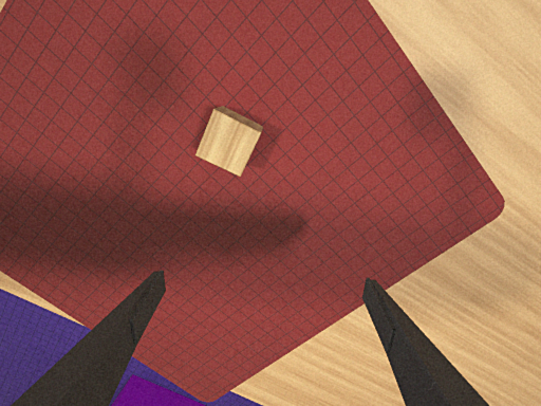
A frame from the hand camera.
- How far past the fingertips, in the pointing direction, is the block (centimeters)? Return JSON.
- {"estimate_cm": 5.4}
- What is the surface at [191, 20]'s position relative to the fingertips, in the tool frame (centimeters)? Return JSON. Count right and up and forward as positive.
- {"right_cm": -4.8, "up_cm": 13.7, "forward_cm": 8.6}
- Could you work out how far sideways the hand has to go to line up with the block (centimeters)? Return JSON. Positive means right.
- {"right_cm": -2.3}
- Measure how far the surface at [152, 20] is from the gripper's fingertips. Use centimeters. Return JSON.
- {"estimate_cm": 17.7}
